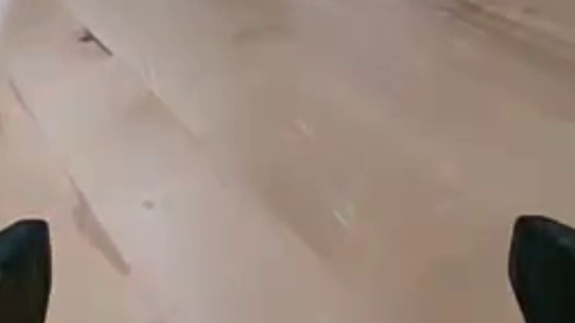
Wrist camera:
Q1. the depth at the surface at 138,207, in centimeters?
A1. 21.7

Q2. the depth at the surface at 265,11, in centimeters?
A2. 30.8

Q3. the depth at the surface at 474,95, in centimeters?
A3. 23.4

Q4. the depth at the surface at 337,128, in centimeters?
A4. 23.3

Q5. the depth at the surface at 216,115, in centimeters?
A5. 25.0

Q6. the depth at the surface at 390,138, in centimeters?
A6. 22.3

